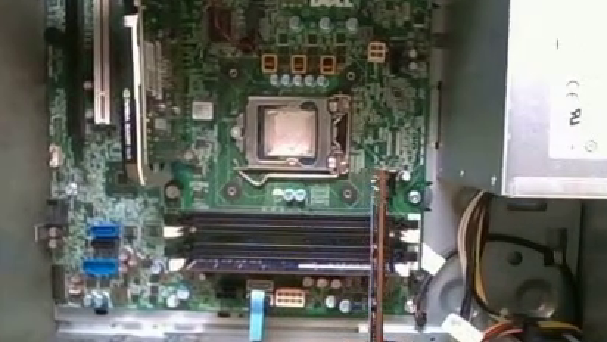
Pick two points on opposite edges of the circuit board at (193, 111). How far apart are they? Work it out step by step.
Real span ≈ 24.5 cm
Endpoints: (49, 108), (428, 118)
Span in the image = sqrt((428 - 49)^2 + (118 - 108)^2) = 379 px
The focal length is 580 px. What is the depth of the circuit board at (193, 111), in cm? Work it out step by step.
Depth = focal length * real span / span in the image = 580 * 24.5 / 379 = 37.5 cm
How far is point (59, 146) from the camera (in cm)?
37.7
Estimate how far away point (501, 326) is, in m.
0.353
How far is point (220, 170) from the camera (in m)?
0.379
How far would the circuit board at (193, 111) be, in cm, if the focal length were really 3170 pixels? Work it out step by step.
Depth = focal length * real span / span in the image = 3170 * 24.5 / 379 = 204.9 cm
